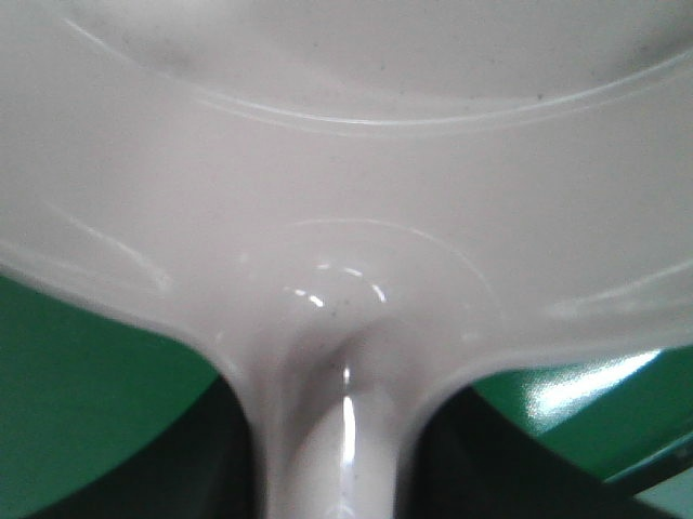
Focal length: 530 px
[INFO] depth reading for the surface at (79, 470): 0.297 m
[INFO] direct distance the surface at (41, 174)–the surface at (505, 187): 0.100 m
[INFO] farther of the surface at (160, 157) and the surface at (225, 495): The surface at (160, 157)
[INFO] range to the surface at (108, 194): 0.115 m
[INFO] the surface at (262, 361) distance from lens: 0.105 m
